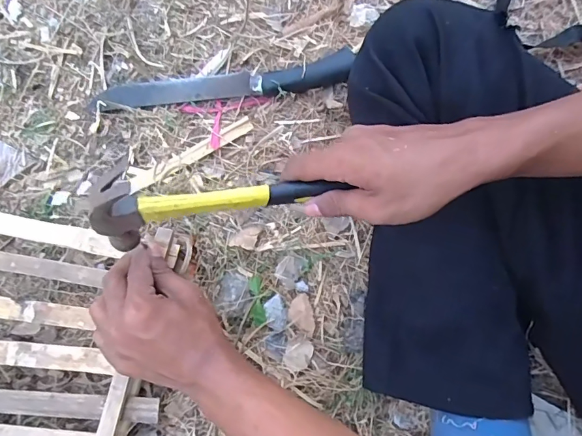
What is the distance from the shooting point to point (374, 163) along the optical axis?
289 mm

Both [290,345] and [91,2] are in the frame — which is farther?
[91,2]

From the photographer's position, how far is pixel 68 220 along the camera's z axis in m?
0.46

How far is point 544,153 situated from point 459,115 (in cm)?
8.7

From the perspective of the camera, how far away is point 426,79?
1.164ft

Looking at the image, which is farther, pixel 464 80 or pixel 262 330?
pixel 262 330

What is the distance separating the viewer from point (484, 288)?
1.205 ft

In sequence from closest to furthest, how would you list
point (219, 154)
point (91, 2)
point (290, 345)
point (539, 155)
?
point (539, 155), point (290, 345), point (219, 154), point (91, 2)

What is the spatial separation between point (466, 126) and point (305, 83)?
22.0 cm

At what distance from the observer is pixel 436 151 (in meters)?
0.29

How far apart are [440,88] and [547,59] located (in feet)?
0.85

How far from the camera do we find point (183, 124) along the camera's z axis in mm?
484

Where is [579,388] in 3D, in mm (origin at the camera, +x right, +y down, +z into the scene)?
(240, 142, 368)

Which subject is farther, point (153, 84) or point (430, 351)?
point (153, 84)

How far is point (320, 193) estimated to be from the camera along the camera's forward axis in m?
0.33

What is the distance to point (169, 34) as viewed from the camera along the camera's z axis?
51.5 centimetres

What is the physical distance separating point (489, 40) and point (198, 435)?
421 mm

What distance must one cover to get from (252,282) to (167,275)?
0.09 metres

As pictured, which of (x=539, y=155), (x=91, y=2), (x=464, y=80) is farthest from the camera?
(x=91, y=2)

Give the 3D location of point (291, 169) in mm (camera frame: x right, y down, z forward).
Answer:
(1, -36, 325)

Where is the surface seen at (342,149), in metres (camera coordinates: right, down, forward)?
(0.035, -0.046, 0.299)

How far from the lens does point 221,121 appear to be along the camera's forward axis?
1.578 ft

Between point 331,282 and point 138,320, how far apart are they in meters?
0.19
